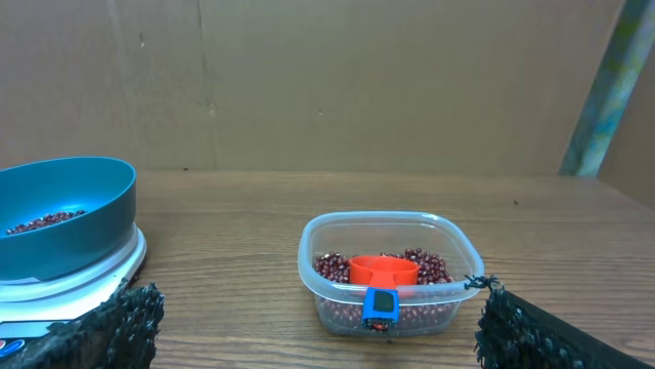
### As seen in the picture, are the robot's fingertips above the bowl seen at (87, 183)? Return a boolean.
false

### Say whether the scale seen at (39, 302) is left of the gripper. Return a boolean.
true

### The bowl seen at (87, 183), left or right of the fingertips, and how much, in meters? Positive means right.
-0.290

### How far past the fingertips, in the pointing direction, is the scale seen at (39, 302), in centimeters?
15.1

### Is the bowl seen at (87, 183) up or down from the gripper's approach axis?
down

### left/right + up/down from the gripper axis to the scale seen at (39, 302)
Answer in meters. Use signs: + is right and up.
-0.258, -0.150

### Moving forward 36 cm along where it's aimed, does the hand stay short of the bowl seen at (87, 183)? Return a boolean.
false

